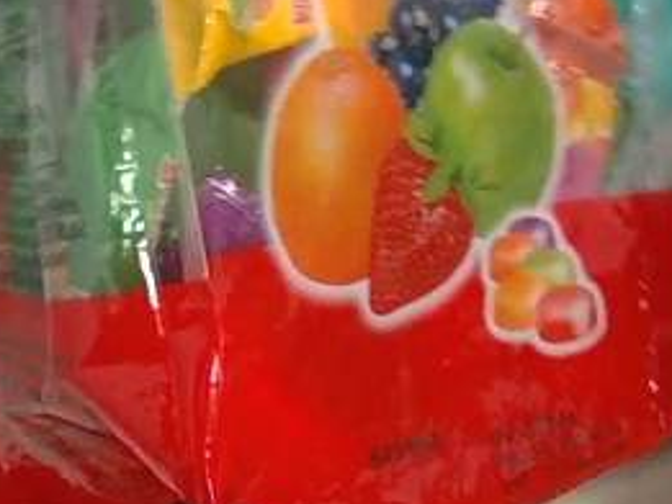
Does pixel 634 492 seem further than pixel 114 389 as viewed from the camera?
Yes

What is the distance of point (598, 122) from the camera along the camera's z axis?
19.0 centimetres

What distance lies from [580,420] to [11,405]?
0.332 feet

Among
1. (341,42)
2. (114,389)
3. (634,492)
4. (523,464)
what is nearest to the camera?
(114,389)

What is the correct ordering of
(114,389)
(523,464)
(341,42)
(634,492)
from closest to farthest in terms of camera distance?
(114,389) < (341,42) < (523,464) < (634,492)

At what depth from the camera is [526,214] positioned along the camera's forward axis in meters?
0.180

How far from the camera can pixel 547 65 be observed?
0.595ft

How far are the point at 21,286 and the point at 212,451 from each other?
1.37 inches

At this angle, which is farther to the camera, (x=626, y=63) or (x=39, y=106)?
(x=626, y=63)

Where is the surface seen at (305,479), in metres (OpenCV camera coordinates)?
(-0.005, 0.034, 0.148)

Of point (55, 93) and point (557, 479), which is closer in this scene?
point (55, 93)

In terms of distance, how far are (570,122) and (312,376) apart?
0.225 feet

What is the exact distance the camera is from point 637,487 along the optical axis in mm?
288

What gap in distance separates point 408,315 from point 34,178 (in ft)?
0.207

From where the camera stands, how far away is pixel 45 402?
0.137m

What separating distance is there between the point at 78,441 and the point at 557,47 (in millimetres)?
105

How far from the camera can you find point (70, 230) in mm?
133

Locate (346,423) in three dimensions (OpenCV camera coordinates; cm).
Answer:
(0.2, 2.6, 15.5)

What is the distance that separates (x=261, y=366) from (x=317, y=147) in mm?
33

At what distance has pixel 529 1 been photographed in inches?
7.02

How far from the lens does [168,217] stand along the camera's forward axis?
13.6cm

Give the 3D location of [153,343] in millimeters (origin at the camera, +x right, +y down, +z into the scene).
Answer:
(-24, 12, 133)

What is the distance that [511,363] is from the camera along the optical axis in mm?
177
